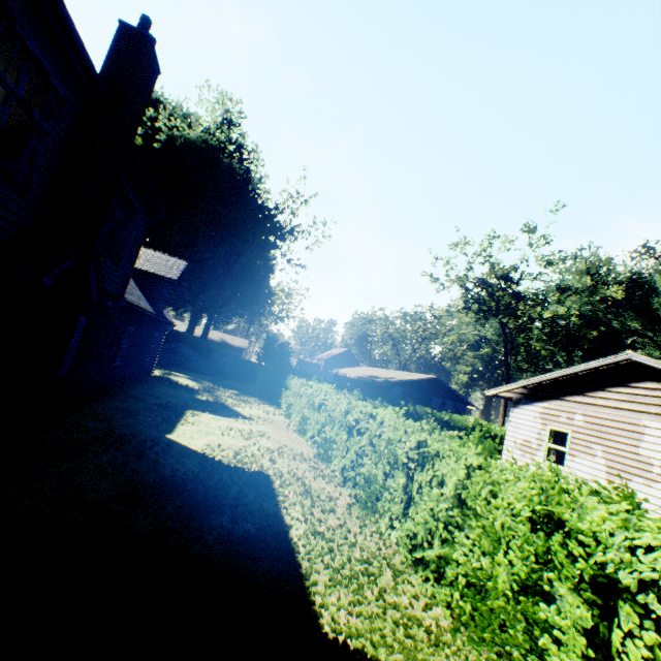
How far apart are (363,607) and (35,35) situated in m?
9.42

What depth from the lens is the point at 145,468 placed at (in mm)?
6910

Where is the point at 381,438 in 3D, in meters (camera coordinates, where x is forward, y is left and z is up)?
(8.05, -1.24, -2.63)

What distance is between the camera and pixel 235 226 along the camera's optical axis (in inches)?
1638

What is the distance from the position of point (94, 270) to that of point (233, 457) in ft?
18.8

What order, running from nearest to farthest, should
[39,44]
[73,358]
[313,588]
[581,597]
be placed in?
1. [581,597]
2. [313,588]
3. [39,44]
4. [73,358]

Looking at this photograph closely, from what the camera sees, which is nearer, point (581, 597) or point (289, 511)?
point (581, 597)

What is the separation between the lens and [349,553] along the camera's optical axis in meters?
5.66

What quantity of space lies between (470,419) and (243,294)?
38.8m

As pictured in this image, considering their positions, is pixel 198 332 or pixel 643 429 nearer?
pixel 643 429

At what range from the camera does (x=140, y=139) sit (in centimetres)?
3434

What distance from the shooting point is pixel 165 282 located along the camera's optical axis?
17875 millimetres

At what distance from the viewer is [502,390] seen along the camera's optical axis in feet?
54.3

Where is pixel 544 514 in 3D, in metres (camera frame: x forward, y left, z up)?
(4.20, -2.72, -2.34)

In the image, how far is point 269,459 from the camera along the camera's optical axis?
984cm

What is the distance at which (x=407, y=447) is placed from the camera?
7289 mm

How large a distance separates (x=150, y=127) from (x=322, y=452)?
3991 centimetres

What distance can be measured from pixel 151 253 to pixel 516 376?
253ft

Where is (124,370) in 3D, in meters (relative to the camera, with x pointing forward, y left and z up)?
(14.52, 9.05, -1.75)

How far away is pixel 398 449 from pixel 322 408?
250 inches

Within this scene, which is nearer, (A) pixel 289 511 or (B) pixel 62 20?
(B) pixel 62 20

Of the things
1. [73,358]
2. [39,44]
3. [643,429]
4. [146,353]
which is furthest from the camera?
[146,353]

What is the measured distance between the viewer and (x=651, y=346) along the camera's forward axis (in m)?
52.6
